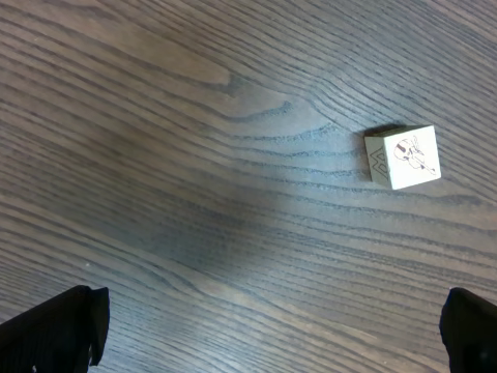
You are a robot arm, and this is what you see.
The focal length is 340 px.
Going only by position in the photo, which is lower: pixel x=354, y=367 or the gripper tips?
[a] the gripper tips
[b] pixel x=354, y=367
b
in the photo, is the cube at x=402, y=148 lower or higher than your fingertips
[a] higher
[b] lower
a
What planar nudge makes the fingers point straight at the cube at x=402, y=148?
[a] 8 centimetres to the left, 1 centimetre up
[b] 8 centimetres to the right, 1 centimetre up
b
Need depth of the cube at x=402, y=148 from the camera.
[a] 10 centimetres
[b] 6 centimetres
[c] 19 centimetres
c
